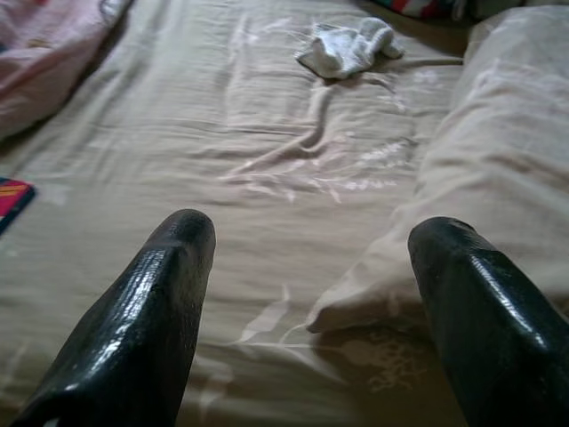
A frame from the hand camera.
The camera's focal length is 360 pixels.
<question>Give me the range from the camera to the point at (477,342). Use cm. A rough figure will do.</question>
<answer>7 cm</answer>
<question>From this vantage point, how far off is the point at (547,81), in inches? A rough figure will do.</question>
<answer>17 in</answer>
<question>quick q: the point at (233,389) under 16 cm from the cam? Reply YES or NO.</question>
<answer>NO</answer>
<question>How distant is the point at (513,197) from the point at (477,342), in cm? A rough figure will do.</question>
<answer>28 cm</answer>
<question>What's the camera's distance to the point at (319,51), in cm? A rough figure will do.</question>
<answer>60 cm</answer>
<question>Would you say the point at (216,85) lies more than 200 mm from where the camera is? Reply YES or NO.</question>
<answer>YES</answer>
